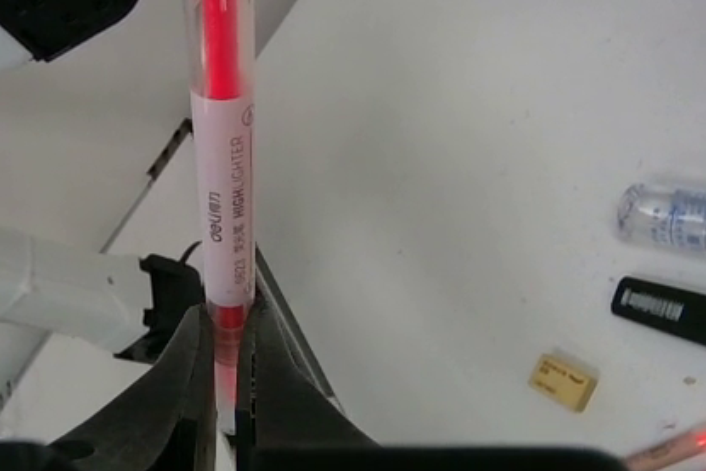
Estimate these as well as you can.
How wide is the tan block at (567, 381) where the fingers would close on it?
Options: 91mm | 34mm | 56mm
34mm
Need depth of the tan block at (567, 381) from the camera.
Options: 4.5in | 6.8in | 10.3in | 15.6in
15.6in
